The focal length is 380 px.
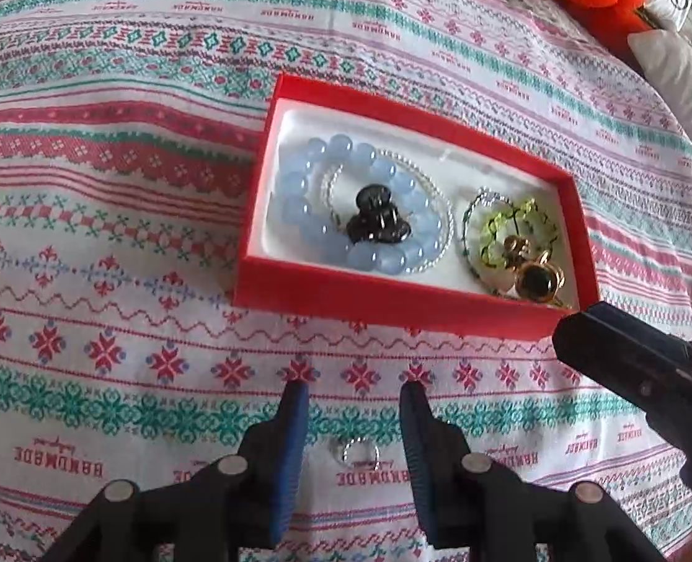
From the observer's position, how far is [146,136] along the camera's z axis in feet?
0.538

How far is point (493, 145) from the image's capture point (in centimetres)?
18.1

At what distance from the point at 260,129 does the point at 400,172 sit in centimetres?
8.5

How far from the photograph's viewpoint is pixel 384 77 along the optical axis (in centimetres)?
23.0

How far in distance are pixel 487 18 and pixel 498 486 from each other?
0.406m

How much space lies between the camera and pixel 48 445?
105 millimetres

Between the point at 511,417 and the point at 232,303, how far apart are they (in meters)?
0.153

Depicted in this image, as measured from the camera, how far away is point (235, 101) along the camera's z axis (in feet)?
0.634

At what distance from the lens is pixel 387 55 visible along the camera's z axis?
0.812ft

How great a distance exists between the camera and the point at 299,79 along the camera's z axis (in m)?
0.150

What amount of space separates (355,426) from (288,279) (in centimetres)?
7.3

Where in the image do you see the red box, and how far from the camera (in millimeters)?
(400,304), 153 millimeters

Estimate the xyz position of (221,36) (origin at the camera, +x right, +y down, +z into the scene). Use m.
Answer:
(-0.078, -0.154, 0.195)

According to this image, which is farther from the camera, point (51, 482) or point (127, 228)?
point (127, 228)

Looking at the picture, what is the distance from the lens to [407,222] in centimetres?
16.1

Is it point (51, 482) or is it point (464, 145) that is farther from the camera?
point (464, 145)

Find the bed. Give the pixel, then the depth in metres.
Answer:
[57,168], 0.139 metres

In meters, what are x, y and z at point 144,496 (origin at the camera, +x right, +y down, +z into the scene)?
(-0.043, 0.045, 0.063)

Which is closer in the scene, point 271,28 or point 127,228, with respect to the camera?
point 127,228

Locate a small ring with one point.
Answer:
(358, 453)
